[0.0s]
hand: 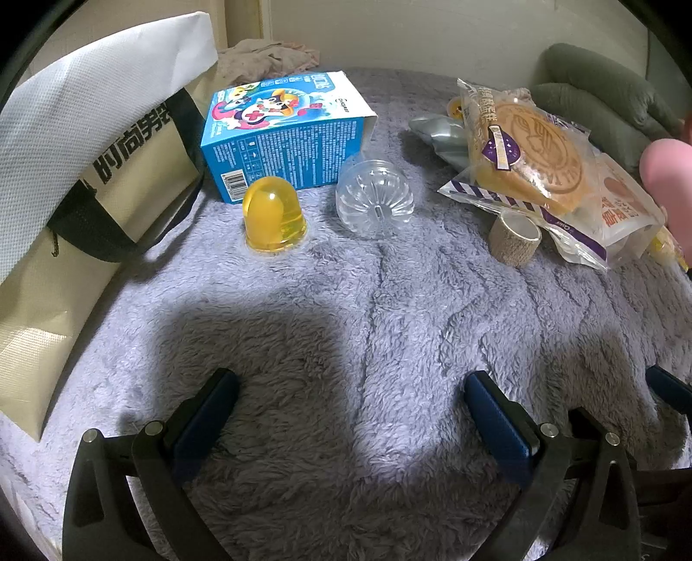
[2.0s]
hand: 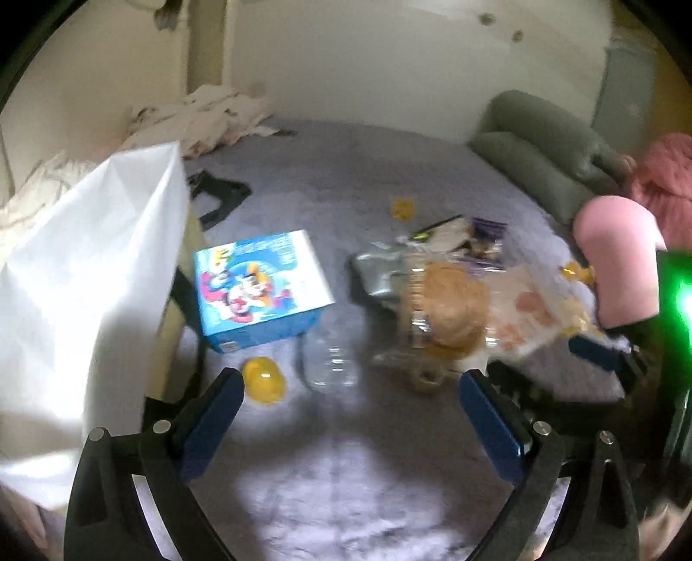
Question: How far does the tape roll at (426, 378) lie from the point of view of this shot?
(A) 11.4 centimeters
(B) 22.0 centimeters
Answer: B

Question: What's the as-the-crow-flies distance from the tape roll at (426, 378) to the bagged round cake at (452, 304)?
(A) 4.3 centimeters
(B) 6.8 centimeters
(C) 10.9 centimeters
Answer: B

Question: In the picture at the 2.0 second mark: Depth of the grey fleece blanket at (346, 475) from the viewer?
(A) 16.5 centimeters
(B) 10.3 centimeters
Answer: A

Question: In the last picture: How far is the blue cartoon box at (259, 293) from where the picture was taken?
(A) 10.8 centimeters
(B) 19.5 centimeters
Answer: B

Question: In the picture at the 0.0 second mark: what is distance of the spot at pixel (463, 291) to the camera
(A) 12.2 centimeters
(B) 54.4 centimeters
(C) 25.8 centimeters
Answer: A

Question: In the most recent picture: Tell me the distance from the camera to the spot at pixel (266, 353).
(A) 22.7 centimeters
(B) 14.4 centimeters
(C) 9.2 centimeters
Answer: A

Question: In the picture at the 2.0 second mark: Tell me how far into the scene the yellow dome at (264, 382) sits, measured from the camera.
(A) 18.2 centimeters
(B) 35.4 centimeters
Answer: A

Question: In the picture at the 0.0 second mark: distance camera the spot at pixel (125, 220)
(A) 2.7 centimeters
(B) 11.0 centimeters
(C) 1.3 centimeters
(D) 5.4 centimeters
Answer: B

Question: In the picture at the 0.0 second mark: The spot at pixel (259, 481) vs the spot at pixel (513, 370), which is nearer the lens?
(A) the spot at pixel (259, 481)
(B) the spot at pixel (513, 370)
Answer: A

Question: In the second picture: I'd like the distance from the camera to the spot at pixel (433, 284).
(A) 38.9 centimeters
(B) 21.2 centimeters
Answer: B

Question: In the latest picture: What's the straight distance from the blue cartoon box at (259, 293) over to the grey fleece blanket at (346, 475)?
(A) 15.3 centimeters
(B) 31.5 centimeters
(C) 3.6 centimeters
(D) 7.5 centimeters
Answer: A

